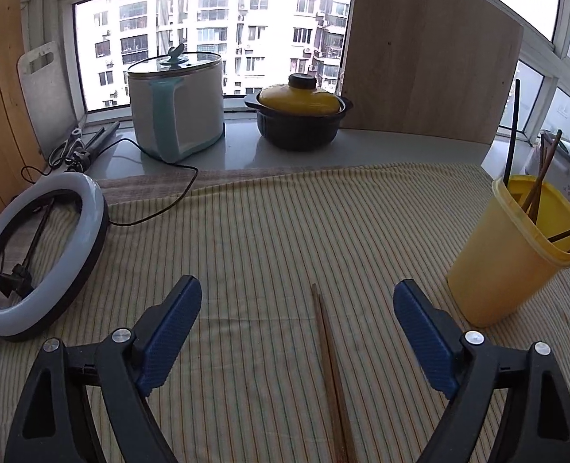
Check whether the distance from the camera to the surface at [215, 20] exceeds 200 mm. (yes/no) yes
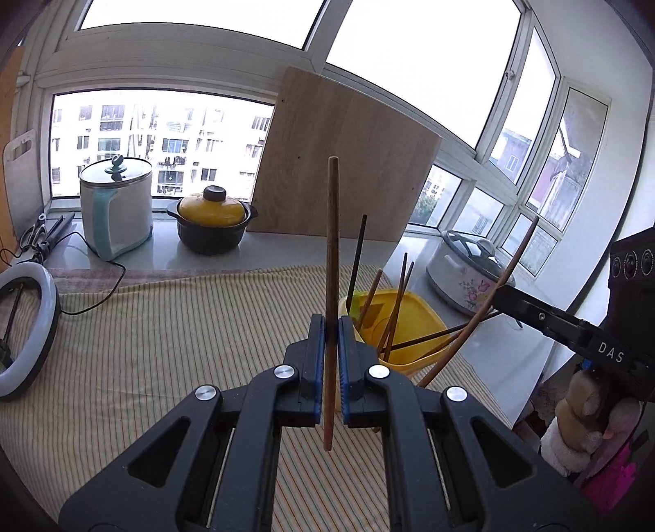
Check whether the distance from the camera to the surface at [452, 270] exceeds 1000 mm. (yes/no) no
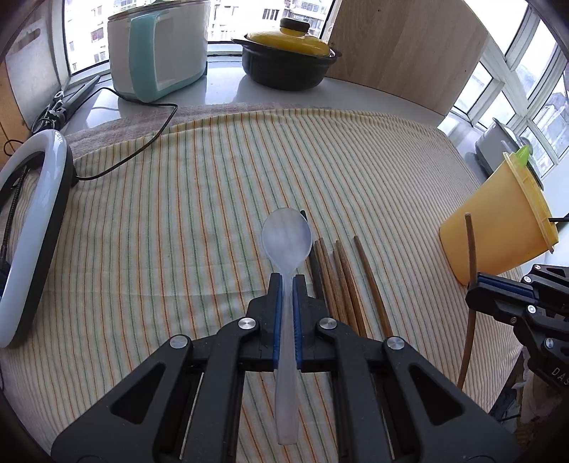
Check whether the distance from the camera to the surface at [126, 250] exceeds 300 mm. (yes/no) no
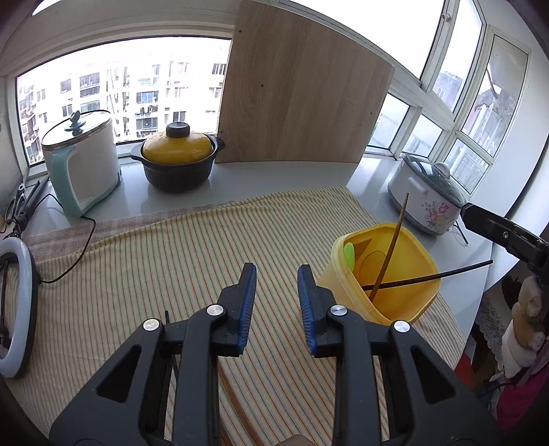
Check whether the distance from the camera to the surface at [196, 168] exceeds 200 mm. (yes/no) yes
